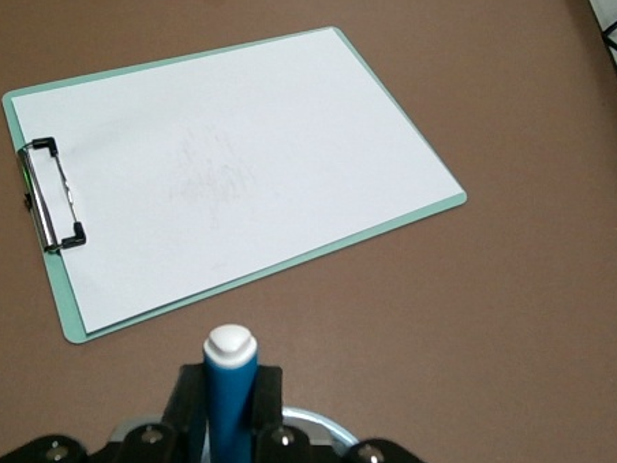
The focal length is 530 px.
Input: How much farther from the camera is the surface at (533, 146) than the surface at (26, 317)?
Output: ~16.6 centimeters
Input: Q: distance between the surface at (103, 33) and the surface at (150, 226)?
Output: ~21.0 centimeters
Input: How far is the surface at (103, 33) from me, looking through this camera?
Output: ~45.0 centimeters
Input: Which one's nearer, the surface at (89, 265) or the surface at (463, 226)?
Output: the surface at (89, 265)
